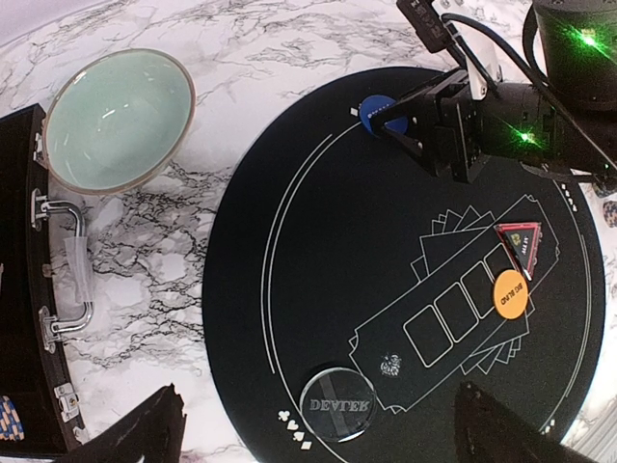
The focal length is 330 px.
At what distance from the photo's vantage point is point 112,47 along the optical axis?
258 millimetres

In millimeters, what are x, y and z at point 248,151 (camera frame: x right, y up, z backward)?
(-55, 71, -260)

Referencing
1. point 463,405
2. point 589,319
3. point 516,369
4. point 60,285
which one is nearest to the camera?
point 463,405

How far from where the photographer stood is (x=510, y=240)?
29.0cm

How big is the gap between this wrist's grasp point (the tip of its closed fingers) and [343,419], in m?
0.159

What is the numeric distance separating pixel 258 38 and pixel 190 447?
380 millimetres

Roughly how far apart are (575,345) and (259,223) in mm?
381

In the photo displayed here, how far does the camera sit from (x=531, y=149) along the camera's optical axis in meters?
0.178

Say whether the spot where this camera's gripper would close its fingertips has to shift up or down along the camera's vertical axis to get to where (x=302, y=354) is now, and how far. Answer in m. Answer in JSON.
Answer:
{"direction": "down", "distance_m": 0.035}

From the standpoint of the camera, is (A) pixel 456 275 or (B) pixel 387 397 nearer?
(B) pixel 387 397

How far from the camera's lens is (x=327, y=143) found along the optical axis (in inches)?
10.79

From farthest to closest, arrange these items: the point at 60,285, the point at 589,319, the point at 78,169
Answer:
the point at 589,319 → the point at 60,285 → the point at 78,169

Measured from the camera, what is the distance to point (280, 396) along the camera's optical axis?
226mm

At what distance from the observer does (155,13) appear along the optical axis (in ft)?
0.902

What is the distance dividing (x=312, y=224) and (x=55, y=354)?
234 millimetres

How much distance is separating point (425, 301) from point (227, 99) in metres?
0.248

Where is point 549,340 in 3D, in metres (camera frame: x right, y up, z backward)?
(0.257, -0.111, -0.281)

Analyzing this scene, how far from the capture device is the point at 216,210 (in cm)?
24.7

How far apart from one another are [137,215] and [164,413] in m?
0.195

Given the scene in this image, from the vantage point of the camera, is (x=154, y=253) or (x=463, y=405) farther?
(x=154, y=253)

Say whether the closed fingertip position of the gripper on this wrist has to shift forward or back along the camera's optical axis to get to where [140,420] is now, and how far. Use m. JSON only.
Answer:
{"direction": "back", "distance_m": 0.024}

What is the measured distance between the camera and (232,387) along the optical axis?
22.1cm

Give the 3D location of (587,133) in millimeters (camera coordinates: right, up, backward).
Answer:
(162, 62, -139)

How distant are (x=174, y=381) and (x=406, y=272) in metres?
0.205

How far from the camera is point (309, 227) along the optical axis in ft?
0.841

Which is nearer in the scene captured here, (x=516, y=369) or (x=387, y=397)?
(x=387, y=397)

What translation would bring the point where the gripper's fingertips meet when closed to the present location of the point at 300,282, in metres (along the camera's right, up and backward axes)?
(-0.012, 0.020, -0.154)
